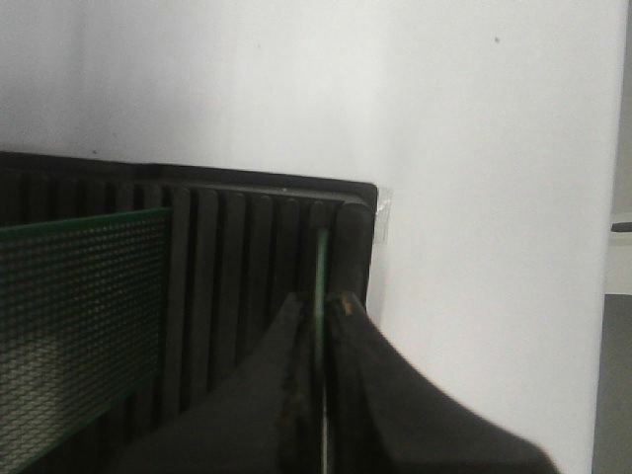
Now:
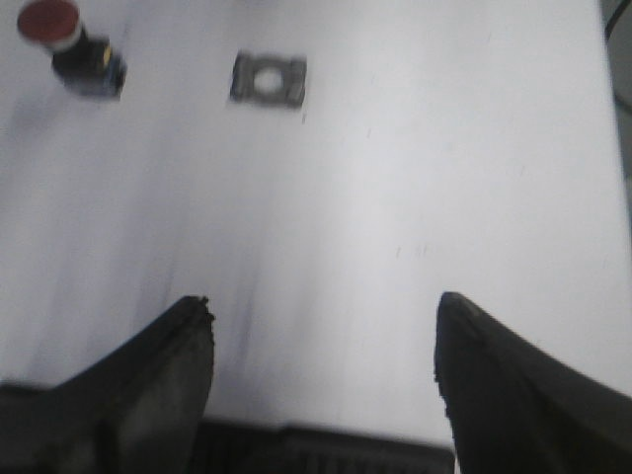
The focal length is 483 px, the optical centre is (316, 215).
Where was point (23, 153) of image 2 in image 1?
out of view
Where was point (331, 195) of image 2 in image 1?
out of view
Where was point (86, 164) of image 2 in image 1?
out of view
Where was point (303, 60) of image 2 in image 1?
out of view
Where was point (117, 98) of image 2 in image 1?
out of view
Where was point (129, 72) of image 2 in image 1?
out of view
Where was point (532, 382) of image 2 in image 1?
on the gripper
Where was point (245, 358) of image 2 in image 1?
[85, 70]
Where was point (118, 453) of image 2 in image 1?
on the gripper
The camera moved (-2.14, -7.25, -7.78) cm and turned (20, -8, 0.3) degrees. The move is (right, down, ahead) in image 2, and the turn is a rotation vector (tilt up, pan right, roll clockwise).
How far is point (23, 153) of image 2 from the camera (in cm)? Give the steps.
Match in image 1: out of view, so can't triangulate
Depth by eye ≈ 35.4 cm
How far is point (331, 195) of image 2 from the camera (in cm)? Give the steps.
Match in image 1: out of view, so can't triangulate
Depth by eye ≈ 32.6 cm
